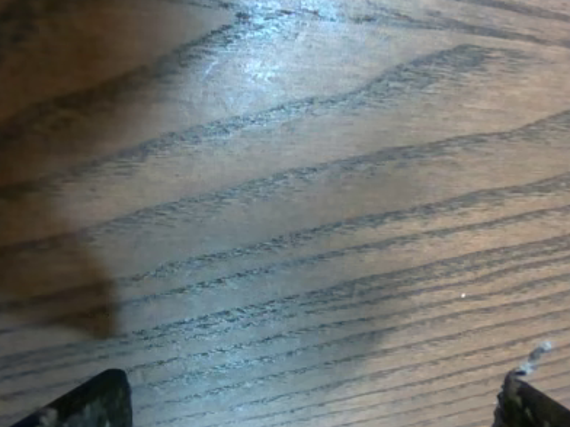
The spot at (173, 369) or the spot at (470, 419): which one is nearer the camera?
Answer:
The spot at (173, 369).
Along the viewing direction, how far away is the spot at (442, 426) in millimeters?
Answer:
About 149mm.
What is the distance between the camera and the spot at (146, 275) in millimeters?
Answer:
About 105mm.
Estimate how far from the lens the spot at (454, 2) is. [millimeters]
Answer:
About 98mm.
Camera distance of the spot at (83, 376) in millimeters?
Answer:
About 111mm.
